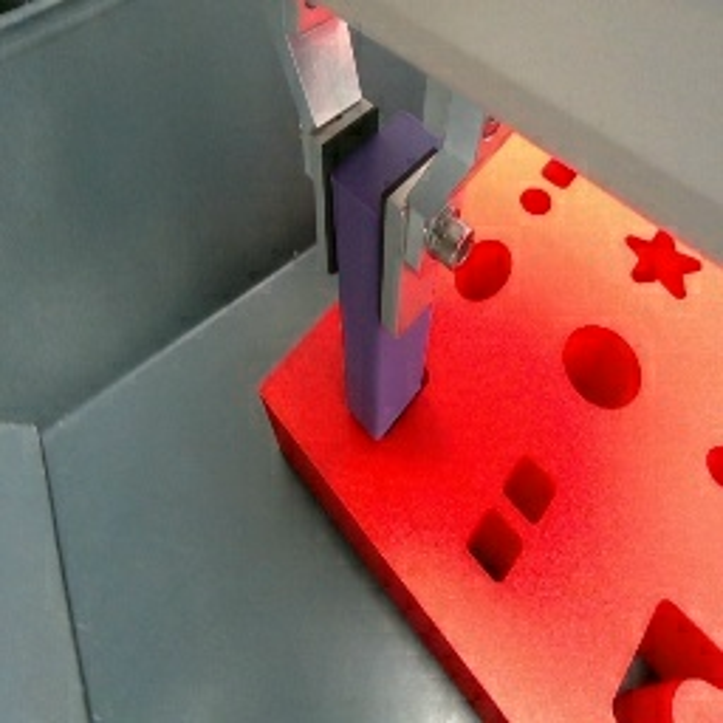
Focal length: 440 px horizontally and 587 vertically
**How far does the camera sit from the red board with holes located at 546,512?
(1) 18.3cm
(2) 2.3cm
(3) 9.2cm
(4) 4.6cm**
1

